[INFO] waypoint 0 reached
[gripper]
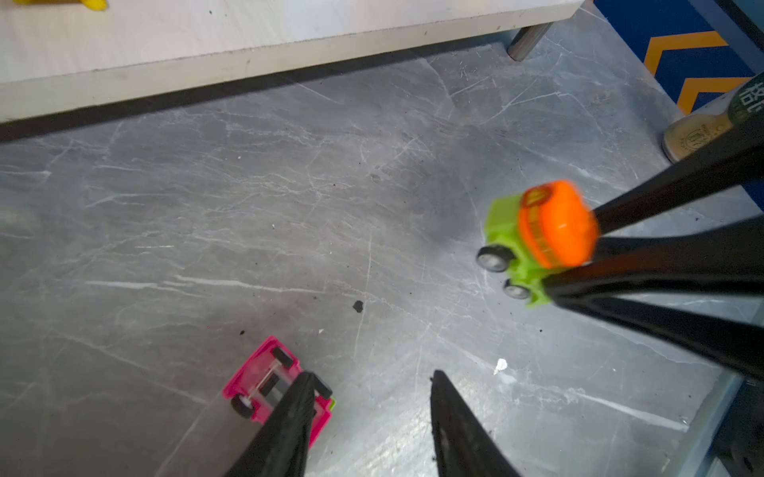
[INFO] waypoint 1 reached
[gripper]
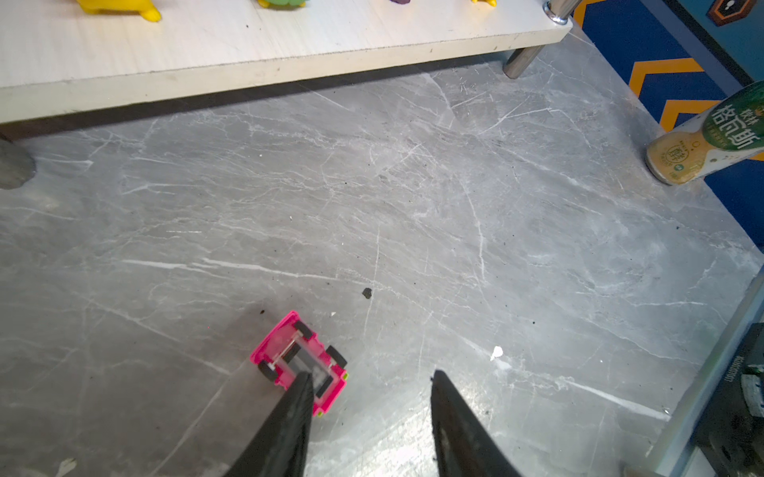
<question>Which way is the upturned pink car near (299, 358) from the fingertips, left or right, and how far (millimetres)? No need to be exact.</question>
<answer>left by 36 millimeters</answer>
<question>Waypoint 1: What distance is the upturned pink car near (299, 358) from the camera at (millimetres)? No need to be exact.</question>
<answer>~136 millimeters</answer>
